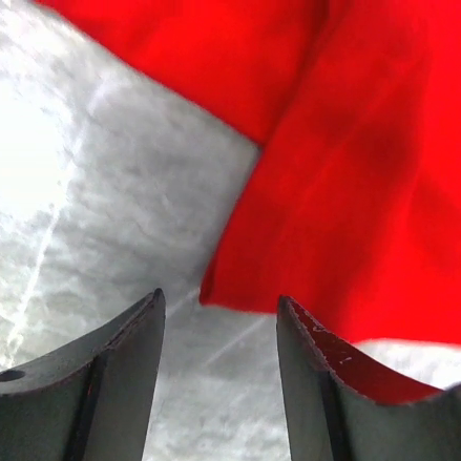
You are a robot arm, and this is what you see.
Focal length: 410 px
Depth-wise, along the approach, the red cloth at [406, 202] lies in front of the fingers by 35 mm.
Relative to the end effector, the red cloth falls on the right.
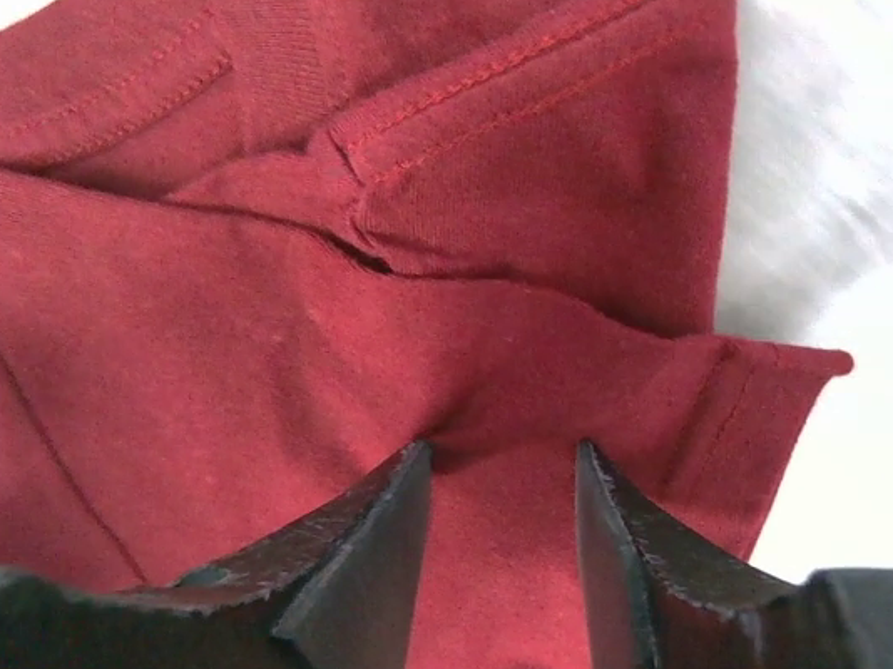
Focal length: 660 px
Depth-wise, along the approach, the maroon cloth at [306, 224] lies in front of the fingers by 26 mm.
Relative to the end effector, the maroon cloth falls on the left.
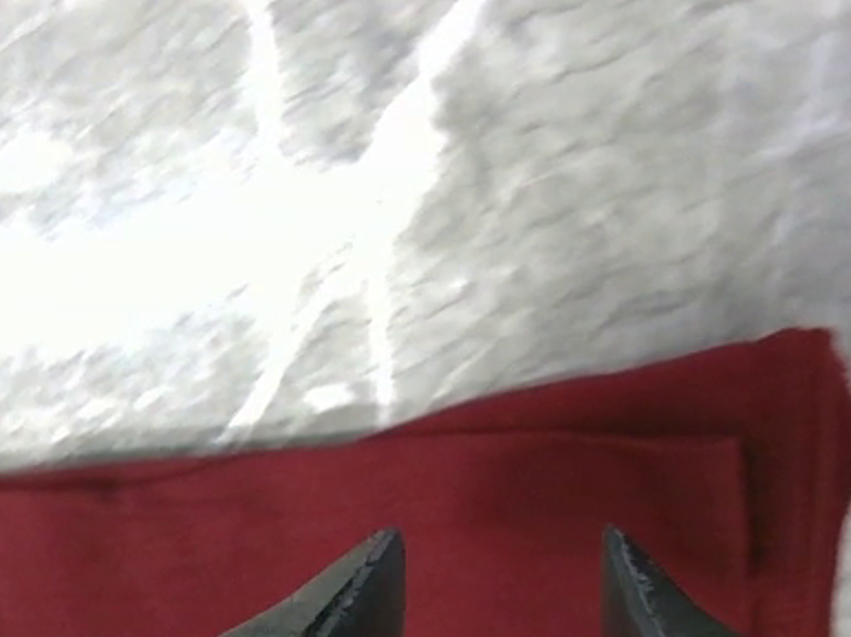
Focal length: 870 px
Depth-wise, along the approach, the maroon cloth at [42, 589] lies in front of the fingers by 18 mm.
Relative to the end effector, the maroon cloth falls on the left.
